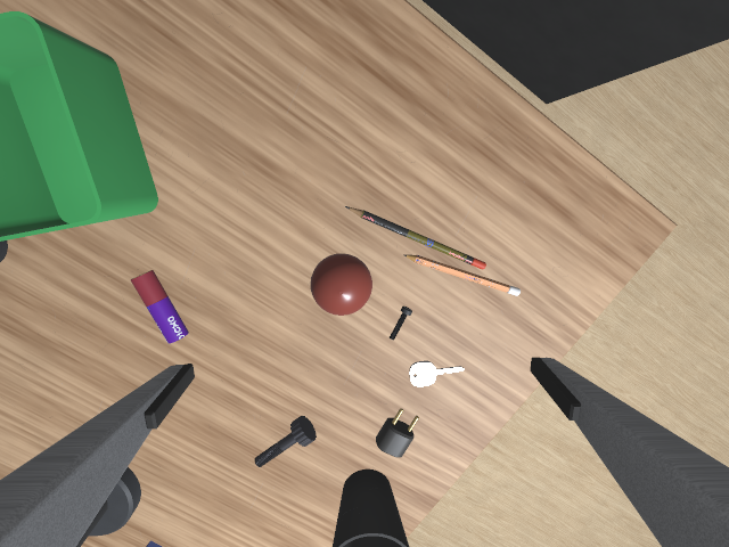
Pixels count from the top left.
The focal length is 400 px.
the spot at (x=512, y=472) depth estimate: 1.24 m
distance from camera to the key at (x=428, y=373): 0.42 m
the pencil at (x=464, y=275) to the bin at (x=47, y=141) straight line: 0.40 m
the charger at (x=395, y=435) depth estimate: 0.41 m
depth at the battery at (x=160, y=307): 0.37 m
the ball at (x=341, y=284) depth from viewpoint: 0.34 m
